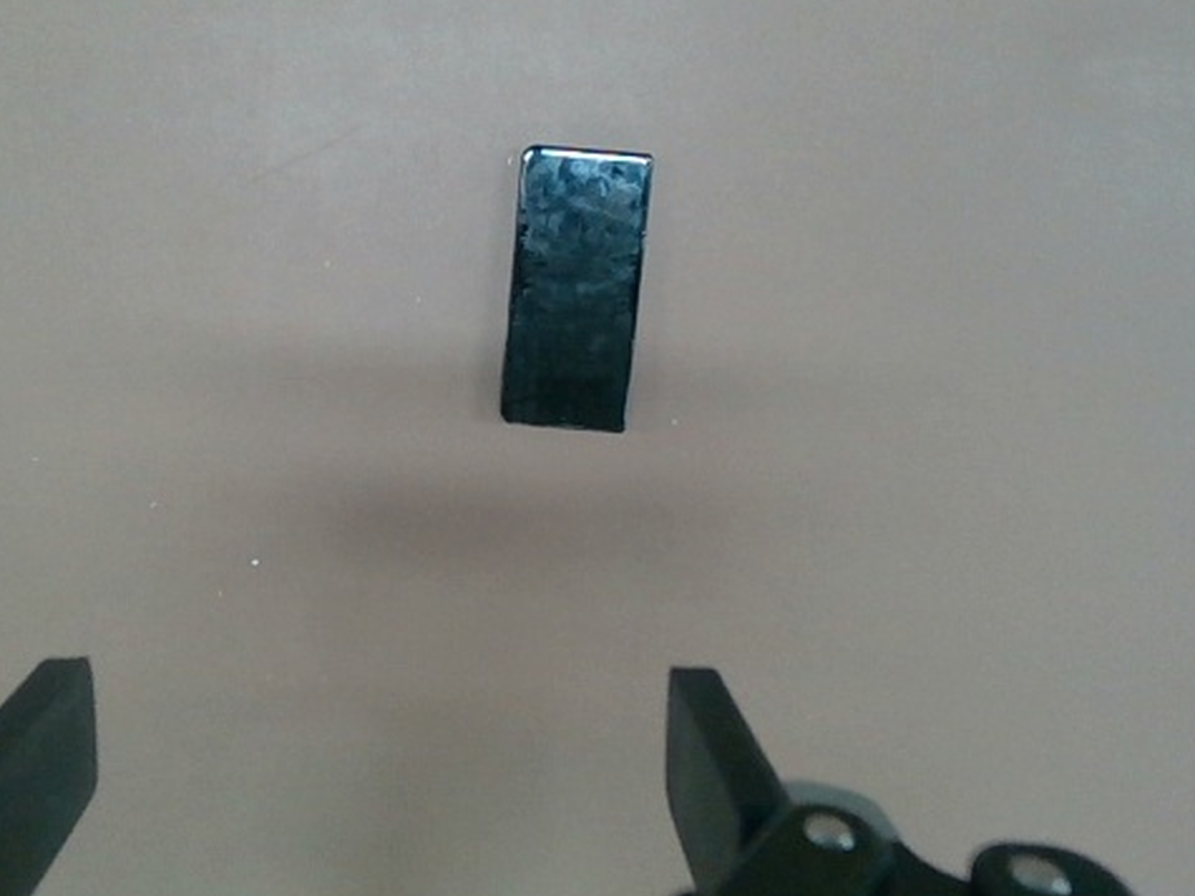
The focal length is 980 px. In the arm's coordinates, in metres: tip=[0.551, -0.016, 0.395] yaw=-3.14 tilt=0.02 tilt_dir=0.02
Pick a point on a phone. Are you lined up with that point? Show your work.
Phone: pixel (584, 197)
Spot straight below the gripper: (440, 357)
Gap right in the image ≈ 0.081 m
Gap up in the image ≈ 0.090 m
Image right, in the arm's axes = (cos(yaw), sin(yaw)) = (cos(-3.14), sin(-3.14)) = (-1.000, -0.002)
Image up, in the arm's axes = (-sin(yaw), cos(yaw)) = (0.002, -1.000)
Move = gap right × image right + gap up × image up = 0.081 × (-1.000, -0.002) + 0.090 × (0.002, -1.000) = (-0.081, -0.090) m
New position = tip + move = (0.551, -0.016) + (-0.081, -0.090) = (0.470, -0.106) m
Length of the move = √((-0.081)² + (-0.090)²) = 0.121 m
Lined up (within 0.02 m)? 0.121 ≥ 0.02, so no
